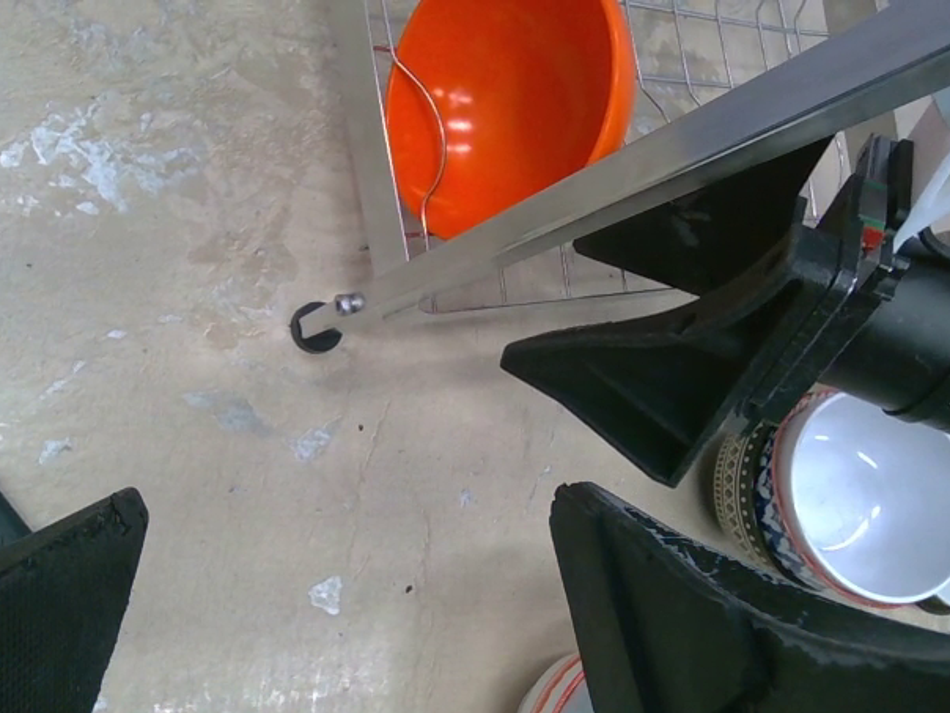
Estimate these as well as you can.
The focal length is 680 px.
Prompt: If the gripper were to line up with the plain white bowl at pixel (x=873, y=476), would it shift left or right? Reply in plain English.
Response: To bring the tool in line with the plain white bowl at pixel (x=873, y=476), nudge it right.

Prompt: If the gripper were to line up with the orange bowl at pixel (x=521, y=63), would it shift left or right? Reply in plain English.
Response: To bring the tool in line with the orange bowl at pixel (x=521, y=63), nudge it right.

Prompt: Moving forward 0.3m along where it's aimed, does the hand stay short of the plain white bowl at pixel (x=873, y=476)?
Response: nope

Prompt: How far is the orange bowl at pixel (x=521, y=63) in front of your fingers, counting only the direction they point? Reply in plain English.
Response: The forward distance from the fingertips along the approach axis to the orange bowl at pixel (x=521, y=63) is 20.3cm.

